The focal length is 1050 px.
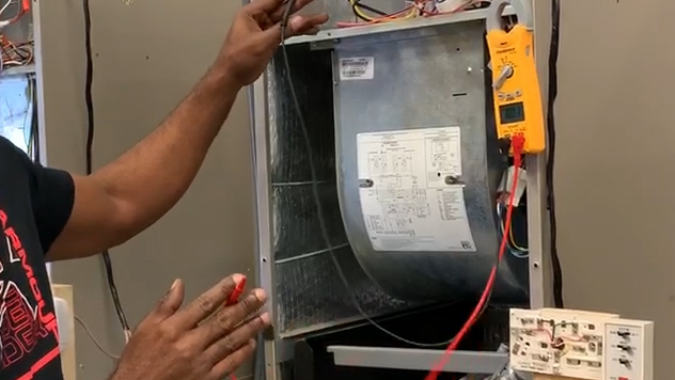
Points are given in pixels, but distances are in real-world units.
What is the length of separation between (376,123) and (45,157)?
497 millimetres

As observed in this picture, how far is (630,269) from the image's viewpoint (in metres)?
1.41

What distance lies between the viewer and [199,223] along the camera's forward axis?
172 centimetres

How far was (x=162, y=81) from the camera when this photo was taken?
1.67m

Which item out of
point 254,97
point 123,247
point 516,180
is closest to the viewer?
point 516,180

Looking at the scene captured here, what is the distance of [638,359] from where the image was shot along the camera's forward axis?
1.00m

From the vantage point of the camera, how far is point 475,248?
4.04 feet

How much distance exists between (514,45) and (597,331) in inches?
11.9

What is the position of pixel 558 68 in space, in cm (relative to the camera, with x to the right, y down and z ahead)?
(24, -13, 117)

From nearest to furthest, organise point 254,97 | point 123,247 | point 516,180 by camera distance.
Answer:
point 516,180 < point 254,97 < point 123,247

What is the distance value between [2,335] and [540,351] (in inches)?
22.2

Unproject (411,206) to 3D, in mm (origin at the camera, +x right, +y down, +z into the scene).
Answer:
(86, 20, 1254)

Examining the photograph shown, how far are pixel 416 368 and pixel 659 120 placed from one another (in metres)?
0.51

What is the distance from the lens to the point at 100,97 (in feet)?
5.11

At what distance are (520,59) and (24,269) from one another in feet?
1.95

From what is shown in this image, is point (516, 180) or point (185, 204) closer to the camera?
point (516, 180)

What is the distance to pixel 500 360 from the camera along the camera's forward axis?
1.17 metres

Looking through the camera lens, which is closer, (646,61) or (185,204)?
(646,61)

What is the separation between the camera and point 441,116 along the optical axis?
4.07 ft

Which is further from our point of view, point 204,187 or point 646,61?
point 204,187

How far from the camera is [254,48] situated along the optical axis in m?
1.32

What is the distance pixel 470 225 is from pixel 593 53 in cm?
25

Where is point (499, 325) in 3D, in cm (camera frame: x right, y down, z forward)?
(22, 18, 146)
